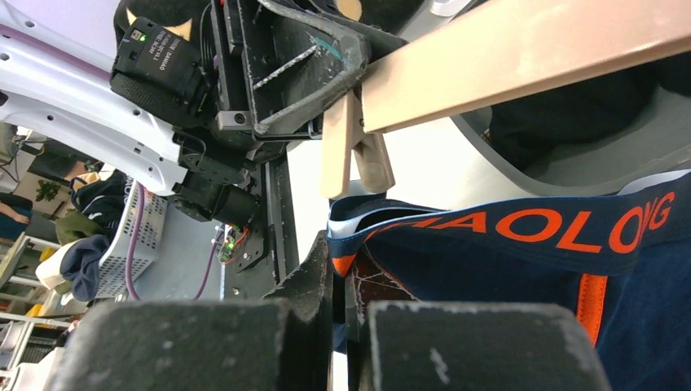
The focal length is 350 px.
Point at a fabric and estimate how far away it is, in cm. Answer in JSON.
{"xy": [85, 252], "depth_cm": 69.1}
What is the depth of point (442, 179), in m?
0.366
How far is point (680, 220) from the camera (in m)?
0.159
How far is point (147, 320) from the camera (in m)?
0.033
